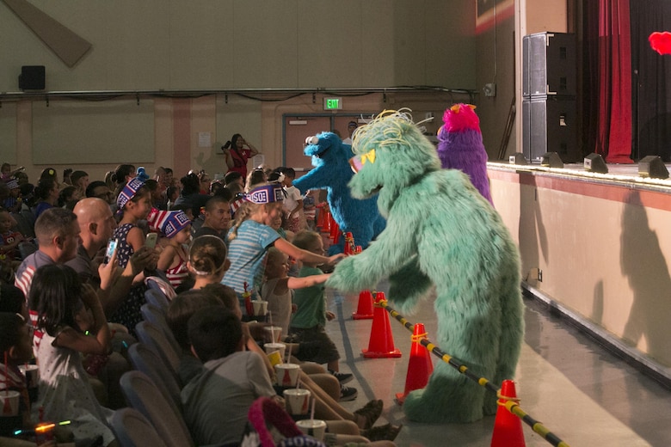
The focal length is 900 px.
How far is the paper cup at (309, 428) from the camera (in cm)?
305.1
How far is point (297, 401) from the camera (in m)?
3.424
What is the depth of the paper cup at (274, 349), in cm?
416.8
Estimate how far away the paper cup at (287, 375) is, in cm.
369.9
